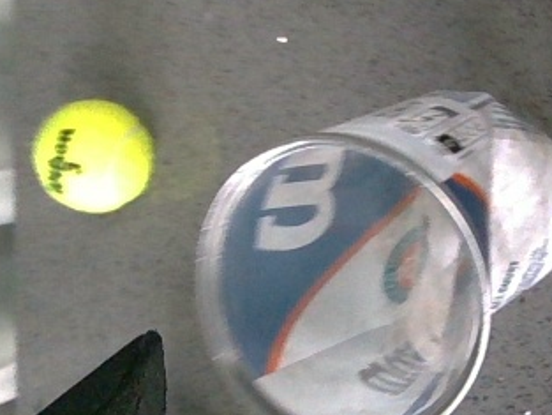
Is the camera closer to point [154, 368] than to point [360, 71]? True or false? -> true
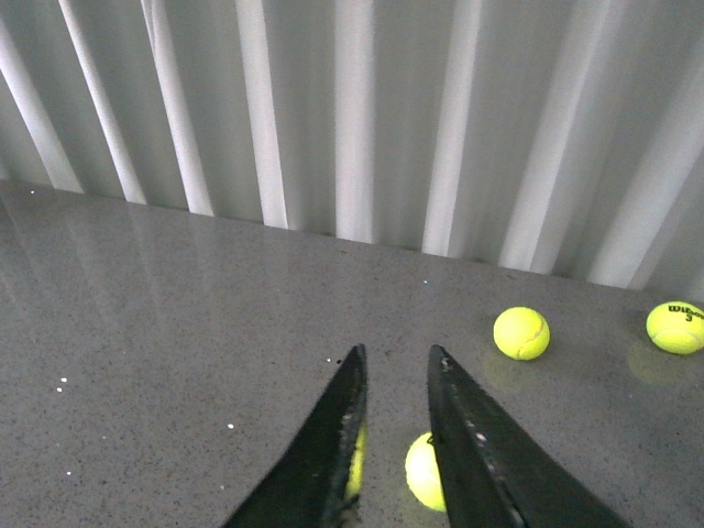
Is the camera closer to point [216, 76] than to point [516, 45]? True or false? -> false
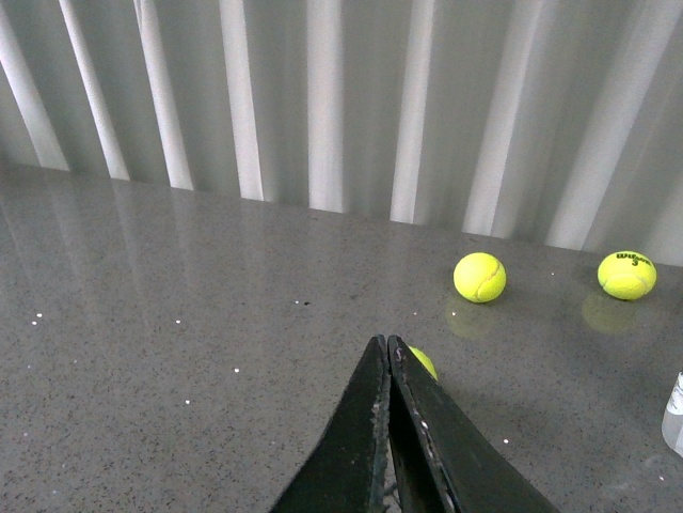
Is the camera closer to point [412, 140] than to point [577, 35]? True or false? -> false
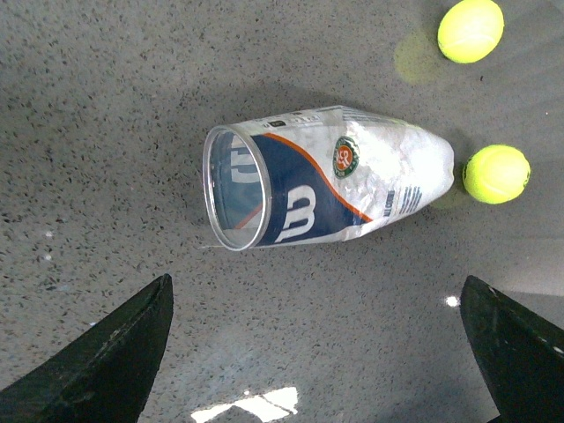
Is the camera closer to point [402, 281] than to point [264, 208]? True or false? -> false
